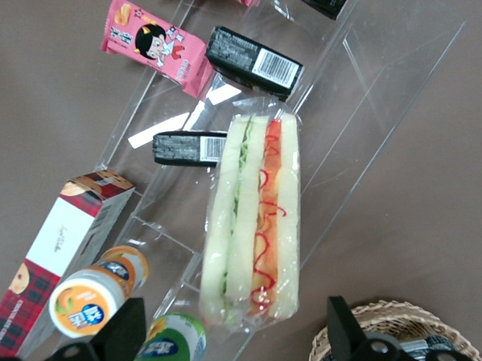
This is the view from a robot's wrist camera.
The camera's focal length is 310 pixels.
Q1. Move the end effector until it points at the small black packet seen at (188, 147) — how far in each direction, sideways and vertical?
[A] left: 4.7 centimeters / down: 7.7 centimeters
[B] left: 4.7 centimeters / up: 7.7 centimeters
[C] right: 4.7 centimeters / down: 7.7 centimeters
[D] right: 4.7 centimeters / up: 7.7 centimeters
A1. B

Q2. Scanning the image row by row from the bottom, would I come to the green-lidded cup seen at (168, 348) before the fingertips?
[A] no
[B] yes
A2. B

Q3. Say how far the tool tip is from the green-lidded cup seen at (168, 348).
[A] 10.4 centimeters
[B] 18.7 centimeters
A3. A

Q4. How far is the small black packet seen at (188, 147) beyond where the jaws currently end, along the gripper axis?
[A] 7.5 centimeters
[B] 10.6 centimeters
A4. B

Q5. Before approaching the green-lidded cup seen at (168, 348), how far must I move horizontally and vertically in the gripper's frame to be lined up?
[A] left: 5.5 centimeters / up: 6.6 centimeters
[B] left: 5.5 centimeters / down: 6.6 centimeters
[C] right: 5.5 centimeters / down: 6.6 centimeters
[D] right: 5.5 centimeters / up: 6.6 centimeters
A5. B

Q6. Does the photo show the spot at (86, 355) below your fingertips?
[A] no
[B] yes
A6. B

